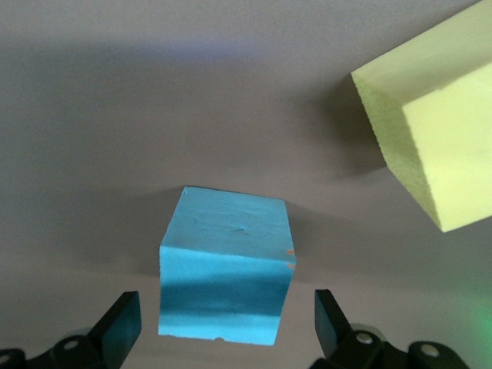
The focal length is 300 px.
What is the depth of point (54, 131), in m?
0.17
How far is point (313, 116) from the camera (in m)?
0.16
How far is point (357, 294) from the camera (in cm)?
22.1
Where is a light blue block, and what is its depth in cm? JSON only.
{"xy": [224, 265], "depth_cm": 12.8}
